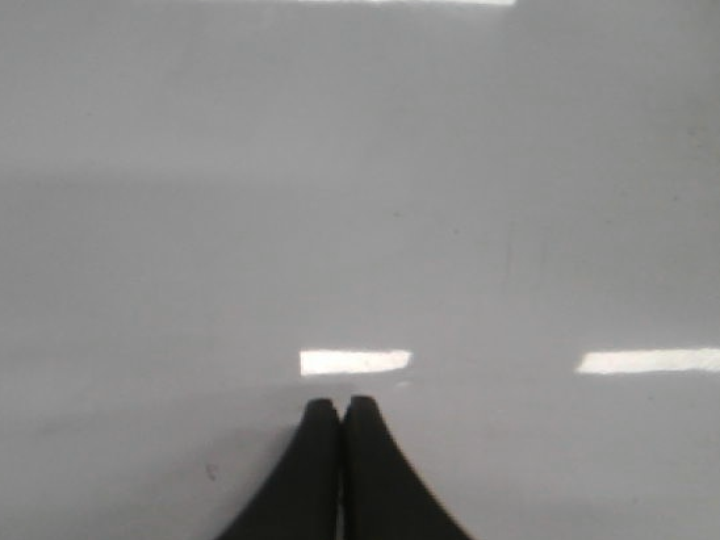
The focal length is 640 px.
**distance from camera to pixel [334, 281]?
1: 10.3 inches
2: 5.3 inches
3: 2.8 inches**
2

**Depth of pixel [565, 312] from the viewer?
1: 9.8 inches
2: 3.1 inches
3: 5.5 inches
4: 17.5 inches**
3

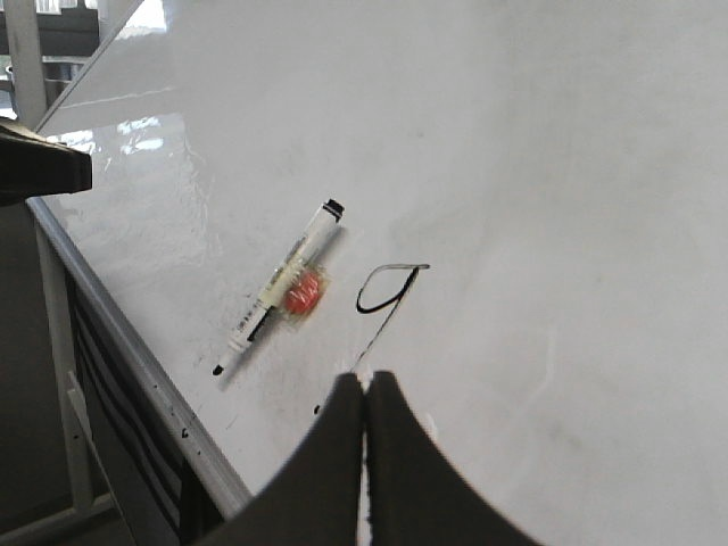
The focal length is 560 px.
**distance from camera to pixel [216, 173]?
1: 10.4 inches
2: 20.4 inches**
2

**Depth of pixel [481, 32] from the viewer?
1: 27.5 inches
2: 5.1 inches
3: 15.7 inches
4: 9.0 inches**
3

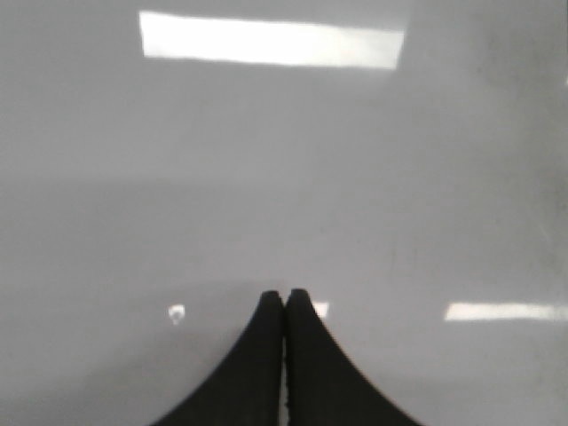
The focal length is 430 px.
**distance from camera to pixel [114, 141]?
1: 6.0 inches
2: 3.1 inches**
1

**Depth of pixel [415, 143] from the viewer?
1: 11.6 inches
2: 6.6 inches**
2

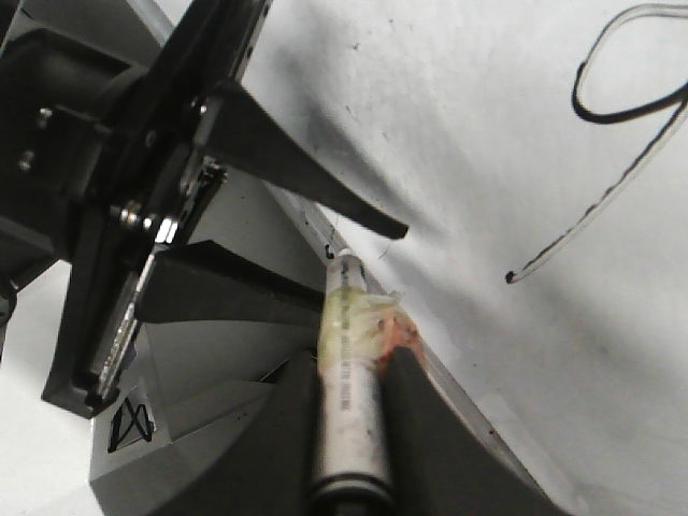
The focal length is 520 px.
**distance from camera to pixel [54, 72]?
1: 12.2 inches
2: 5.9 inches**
2

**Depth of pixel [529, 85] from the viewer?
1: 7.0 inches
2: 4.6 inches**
1

